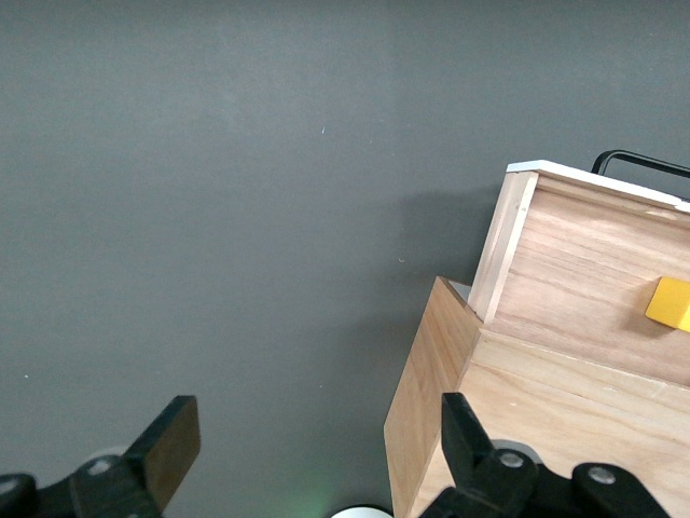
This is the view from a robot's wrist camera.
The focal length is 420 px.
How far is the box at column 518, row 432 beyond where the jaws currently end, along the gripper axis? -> Roughly 24.1 centimeters ahead of the tips.
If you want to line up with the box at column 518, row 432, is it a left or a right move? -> I'd say right.
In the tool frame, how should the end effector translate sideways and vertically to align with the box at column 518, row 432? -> Move the gripper 18.0 centimeters to the right and 12.8 centimeters down.
